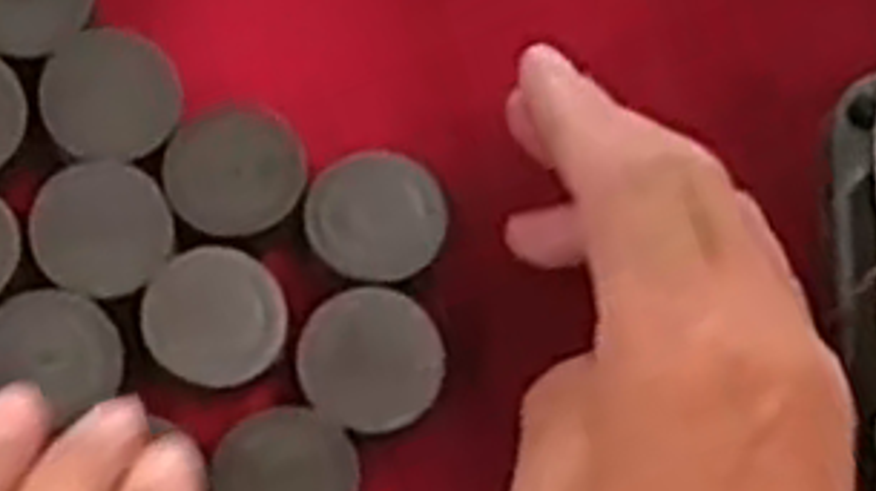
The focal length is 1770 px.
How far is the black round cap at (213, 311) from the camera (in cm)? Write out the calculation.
Opposite edges: (138, 319), (288, 319)
True size: about 3.4 cm
Size in pixels = 288 - 138 = 150 px
Depth = focal length * true size / size in pixels = 1770 * 3.4 / 150 = 40.1 cm
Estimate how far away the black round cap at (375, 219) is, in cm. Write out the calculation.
Opposite edges: (301, 216), (450, 216)
True size: about 3.5 cm
Size in pixels = 450 - 301 = 149 px
Depth = focal length * true size / size in pixels = 1770 * 3.5 / 149 = 41.6 cm
